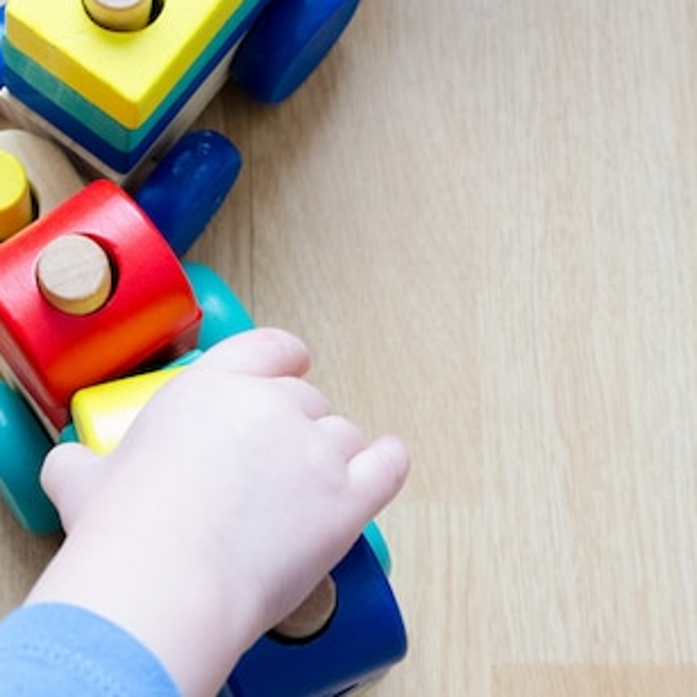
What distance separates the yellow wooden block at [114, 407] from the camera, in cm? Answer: 47.4 cm
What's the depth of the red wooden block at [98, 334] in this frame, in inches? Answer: 18.9 in
